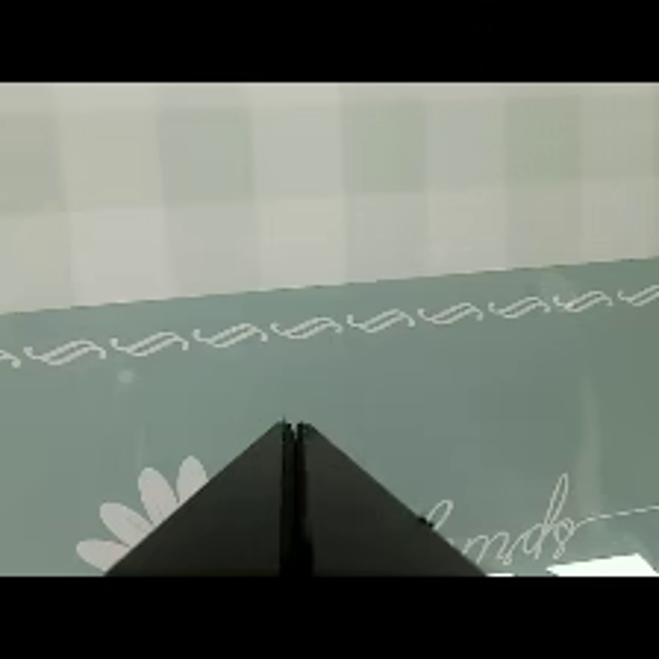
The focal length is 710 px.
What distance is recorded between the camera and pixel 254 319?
0.313 metres

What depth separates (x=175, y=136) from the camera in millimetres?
295

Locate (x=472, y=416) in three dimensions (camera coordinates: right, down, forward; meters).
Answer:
(0.080, 0.037, 0.343)

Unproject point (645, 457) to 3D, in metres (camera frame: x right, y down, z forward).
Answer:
(0.177, 0.061, 0.370)

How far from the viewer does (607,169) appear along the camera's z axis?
341 mm

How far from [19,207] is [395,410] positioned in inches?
7.35

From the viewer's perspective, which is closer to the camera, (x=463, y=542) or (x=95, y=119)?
(x=95, y=119)

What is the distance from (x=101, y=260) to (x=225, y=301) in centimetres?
5.4

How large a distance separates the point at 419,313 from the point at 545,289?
66mm

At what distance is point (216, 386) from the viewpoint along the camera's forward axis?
313 mm

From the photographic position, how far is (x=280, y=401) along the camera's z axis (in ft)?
1.052

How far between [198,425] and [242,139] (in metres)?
0.125

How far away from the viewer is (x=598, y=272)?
1.139ft

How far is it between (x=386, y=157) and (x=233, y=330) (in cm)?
10.3

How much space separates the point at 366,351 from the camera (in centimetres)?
32.7

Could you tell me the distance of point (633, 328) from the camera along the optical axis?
35.6 centimetres

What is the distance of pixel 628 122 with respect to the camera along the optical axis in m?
0.339

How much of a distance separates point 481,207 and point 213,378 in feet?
0.480

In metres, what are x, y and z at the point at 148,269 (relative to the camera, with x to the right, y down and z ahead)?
(-0.067, -0.030, 0.300)
